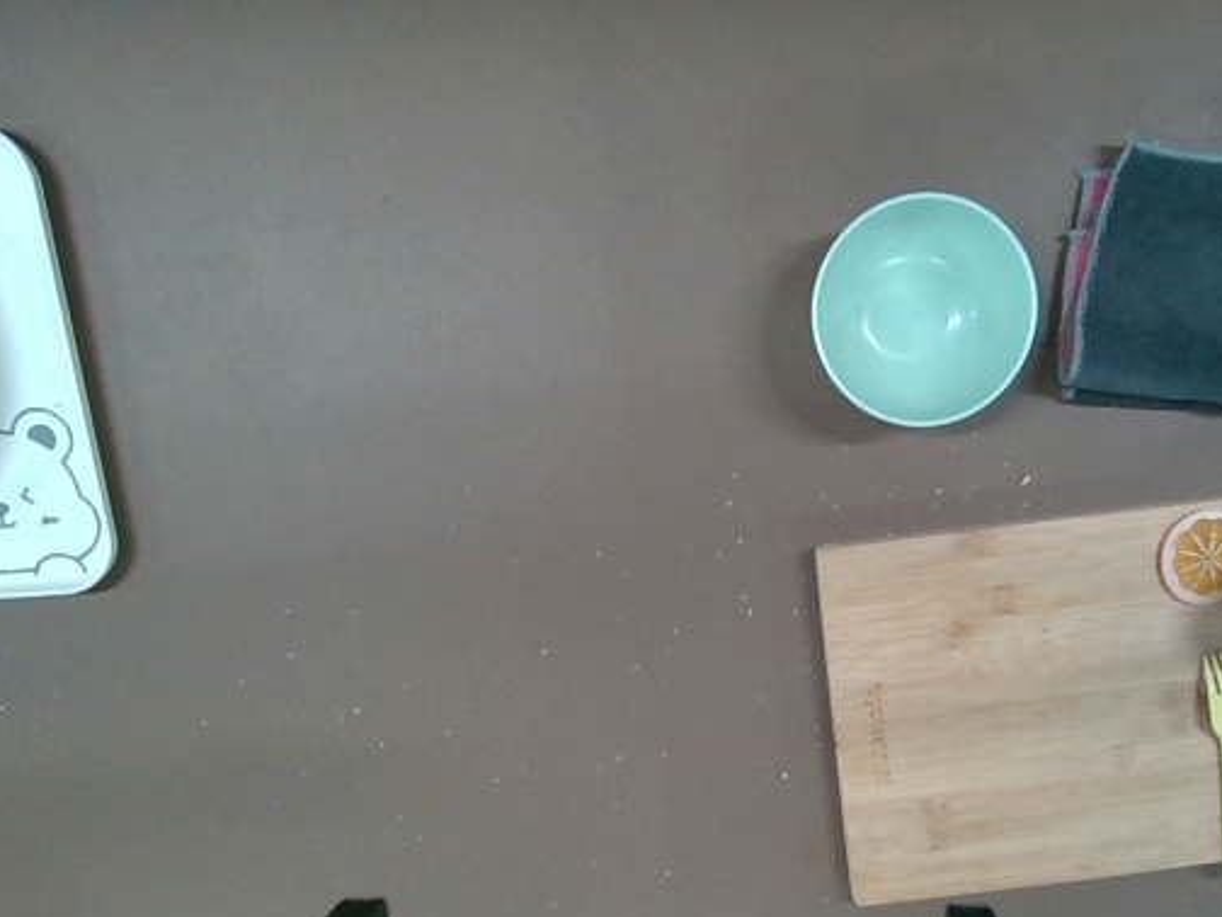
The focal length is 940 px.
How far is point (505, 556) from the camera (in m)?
0.578
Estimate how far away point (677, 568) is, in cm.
57.9
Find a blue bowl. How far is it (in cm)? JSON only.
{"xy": [922, 292], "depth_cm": 52.7}
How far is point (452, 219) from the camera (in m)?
0.537
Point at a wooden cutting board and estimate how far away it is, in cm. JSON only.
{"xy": [1026, 741], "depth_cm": 58.7}
